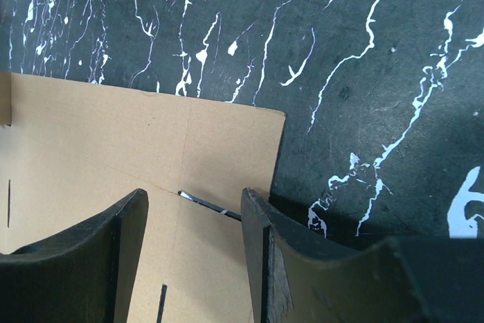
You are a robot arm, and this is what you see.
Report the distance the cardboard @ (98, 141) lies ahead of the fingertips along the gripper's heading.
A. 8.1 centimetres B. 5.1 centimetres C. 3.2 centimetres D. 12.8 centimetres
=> A
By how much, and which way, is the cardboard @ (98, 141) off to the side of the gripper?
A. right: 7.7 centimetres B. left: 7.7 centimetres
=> B
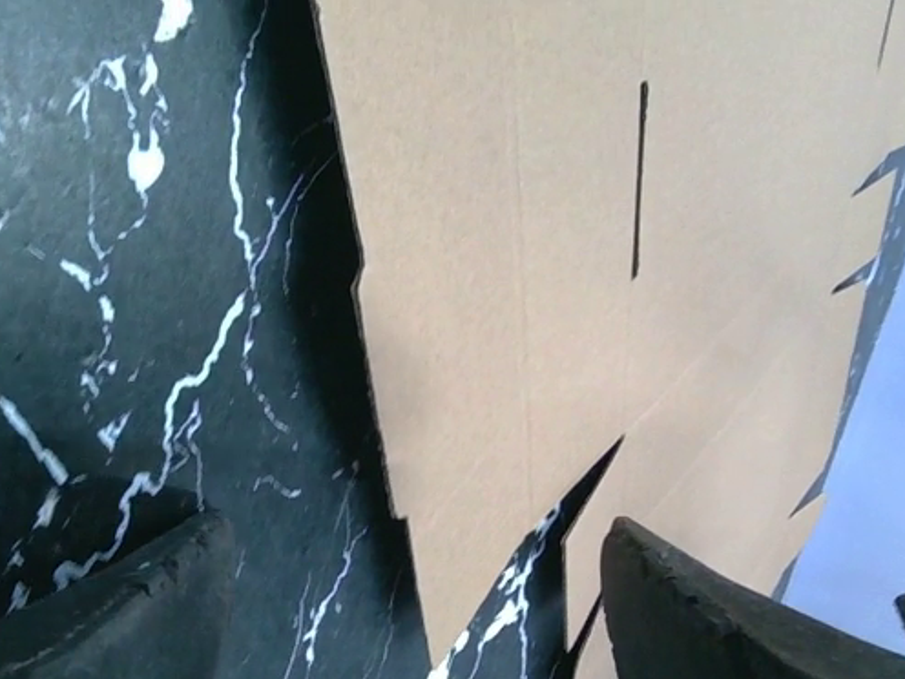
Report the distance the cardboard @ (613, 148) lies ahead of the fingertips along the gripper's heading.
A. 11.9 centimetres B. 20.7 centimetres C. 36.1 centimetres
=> A
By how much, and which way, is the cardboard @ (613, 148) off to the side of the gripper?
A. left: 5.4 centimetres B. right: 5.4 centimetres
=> B
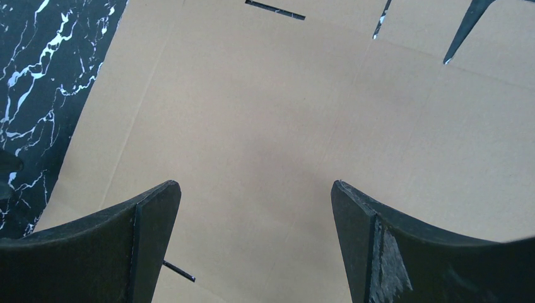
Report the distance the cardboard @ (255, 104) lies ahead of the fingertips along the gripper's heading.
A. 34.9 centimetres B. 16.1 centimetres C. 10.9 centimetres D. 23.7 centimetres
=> C
